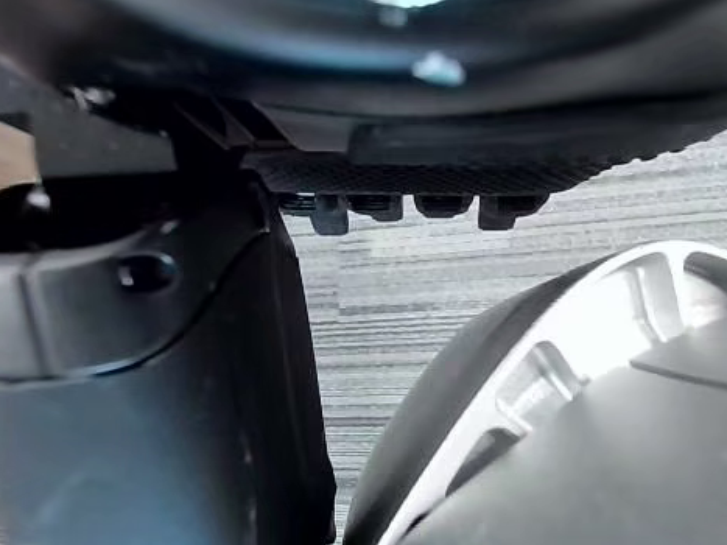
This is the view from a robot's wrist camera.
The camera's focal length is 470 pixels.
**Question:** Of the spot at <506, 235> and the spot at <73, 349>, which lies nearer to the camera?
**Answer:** Comparing how far the spot at <506, 235> and the spot at <73, 349> are from the camera, the nearer is the spot at <73, 349>.

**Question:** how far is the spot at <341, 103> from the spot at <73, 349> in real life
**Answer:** Measured in 3D, the distance from the spot at <73, 349> to the spot at <341, 103> is 3.6 cm.

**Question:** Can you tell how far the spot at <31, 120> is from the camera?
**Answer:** Relative to the camera, the spot at <31, 120> sits at a depth of 5.0 cm.

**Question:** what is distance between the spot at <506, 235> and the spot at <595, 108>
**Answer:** Going straight from the spot at <506, 235> to the spot at <595, 108> covers 53.8 cm.

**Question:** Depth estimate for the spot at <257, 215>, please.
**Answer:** Measured from the camera, the spot at <257, 215> is 5.8 cm away.

